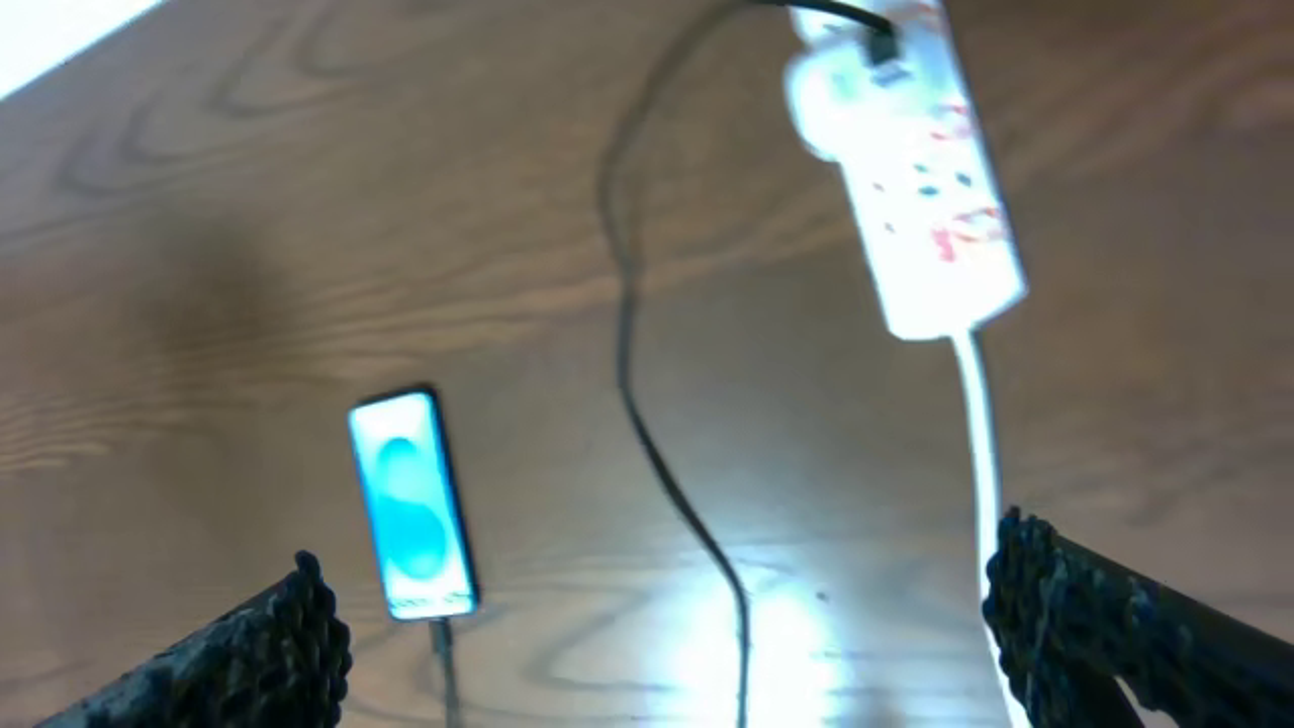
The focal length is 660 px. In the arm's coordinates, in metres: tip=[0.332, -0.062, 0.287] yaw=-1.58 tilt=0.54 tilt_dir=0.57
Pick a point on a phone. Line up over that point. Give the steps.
Phone: at (397, 425)
Spot straight below the gripper: (807, 432)
Error right in the picture ≈ -0.282 m
Error up in the picture ≈ -0.004 m
Picture right, in the arm's axes = (cos(yaw), sin(yaw)) = (cos(-1.58), sin(-1.58)) = (-0.009, -1.000)
Picture up, in the arm's axes = (-sin(yaw), cos(yaw)) = (1.000, -0.009)
Move = error right × picture right + error up × picture up = -0.282 × (-0.009, -1.000) + (-0.004) × (1.000, -0.009) = (-0.001, 0.282) m
Goal = tip + move = (0.332, -0.062) + (-0.001, 0.282) = (0.331, 0.220) m
Length of the move = √((-0.001)² + 0.282²) = 0.282 m
Lined up already (within 0.02 m)? 0.282 ≥ 0.02, so no
